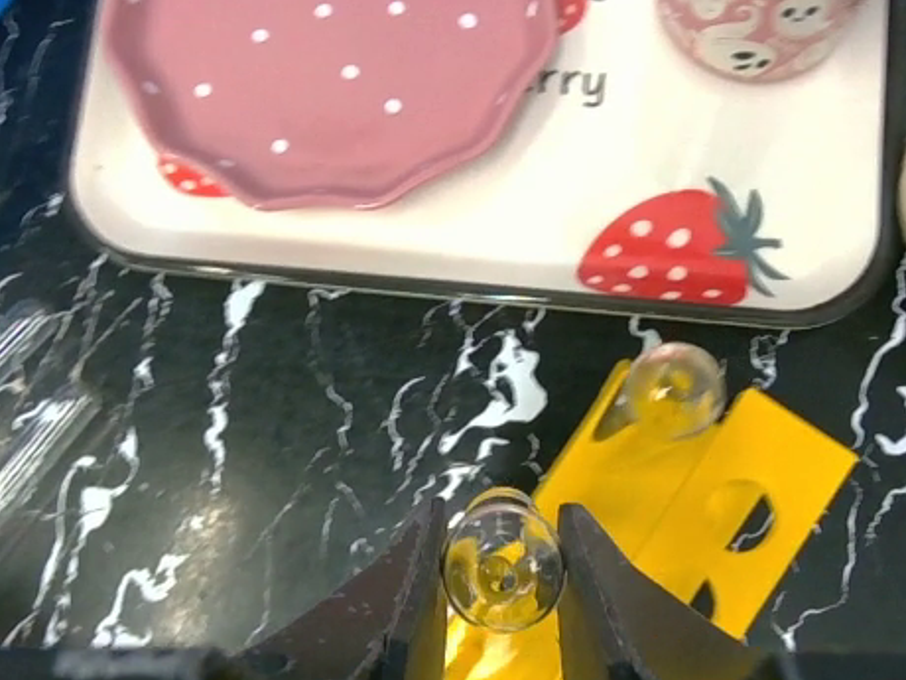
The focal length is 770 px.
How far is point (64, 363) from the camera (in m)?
0.339
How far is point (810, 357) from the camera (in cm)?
32.6
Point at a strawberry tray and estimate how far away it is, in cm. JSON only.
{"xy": [650, 184], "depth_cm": 33.3}
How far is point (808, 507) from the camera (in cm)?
23.0
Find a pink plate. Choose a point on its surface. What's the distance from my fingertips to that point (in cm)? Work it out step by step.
Where the fingertips would meet: pixel (502, 519), depth ≈ 14.9 cm
Pink plate: pixel (314, 69), depth ≈ 33.5 cm
Forward = object depth - fingertip depth = 33.5 - 14.9 = 18.6 cm
Right of the fingertips ≈ -8.5 cm
Down from the fingertips ≈ -17.1 cm
Straight-line distance = sqrt(forward^2 + right^2 + down^2) = sqrt(18.6^2 + (-8.5)^2 + (-17.1)^2) = 26.7 cm
